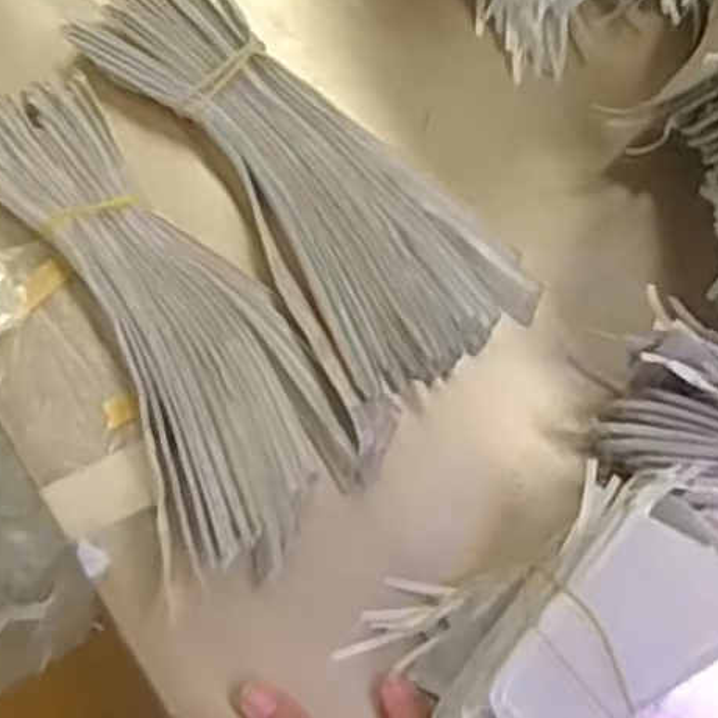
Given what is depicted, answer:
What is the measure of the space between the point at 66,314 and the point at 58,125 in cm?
7.4

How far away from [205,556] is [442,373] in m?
0.116

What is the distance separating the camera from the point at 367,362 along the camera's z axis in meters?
0.411

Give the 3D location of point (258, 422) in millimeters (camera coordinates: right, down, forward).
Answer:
(-38, 23, 410)

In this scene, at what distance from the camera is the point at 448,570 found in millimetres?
420

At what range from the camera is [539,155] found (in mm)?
454

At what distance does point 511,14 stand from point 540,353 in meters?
0.141

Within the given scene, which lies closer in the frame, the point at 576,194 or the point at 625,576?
the point at 625,576

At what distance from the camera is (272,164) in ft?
1.401

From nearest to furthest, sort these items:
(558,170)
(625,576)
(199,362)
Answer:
1. (625,576)
2. (199,362)
3. (558,170)

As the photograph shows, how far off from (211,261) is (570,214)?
0.150 m

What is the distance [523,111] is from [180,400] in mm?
188

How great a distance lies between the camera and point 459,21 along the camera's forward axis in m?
0.458

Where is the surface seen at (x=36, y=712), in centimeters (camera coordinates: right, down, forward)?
(-32.4, 35.4, 111.5)

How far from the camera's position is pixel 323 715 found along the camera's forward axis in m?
0.412

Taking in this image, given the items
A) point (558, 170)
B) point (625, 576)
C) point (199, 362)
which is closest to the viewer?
point (625, 576)

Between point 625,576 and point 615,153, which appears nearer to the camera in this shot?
point 625,576

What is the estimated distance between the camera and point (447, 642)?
407 millimetres

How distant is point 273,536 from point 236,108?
0.167 meters

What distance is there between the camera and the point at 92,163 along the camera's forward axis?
0.421 metres

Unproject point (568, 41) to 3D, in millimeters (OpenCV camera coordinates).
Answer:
(90, -135, 457)

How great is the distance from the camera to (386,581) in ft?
1.375
